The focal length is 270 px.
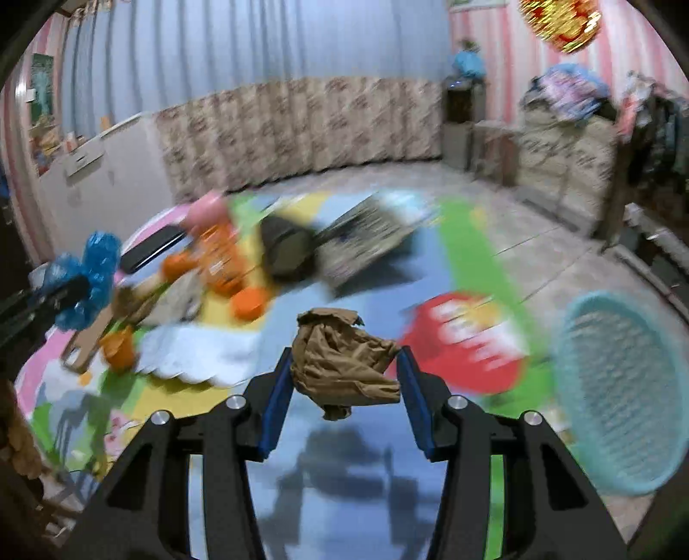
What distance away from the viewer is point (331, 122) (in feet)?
7.075

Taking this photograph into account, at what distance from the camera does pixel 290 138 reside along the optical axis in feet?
6.828

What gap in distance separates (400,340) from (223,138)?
2323 mm

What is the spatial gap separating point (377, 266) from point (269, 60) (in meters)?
2.329

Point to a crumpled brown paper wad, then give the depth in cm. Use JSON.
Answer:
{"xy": [340, 362], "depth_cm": 9.9}

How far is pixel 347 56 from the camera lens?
70.19 inches

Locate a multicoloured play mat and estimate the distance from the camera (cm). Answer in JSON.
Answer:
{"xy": [345, 474], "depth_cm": 13.2}

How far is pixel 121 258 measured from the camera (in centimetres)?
36.0

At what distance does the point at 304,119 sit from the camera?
2.036 m

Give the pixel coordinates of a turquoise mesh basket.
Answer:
(625, 388)

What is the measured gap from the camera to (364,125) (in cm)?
228.5

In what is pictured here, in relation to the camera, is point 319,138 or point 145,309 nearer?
point 145,309

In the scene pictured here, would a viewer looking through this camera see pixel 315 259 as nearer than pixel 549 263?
Yes

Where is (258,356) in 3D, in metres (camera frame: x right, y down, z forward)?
(-0.077, 0.064, 0.217)

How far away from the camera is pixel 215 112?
5.476 ft

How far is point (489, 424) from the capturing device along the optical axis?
0.060 m

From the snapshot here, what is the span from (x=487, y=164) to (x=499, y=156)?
0.160 metres

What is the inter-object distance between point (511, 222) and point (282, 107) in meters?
2.014

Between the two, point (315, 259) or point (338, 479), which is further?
point (315, 259)

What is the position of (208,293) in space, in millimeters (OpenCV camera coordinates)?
(-166, 13, 291)
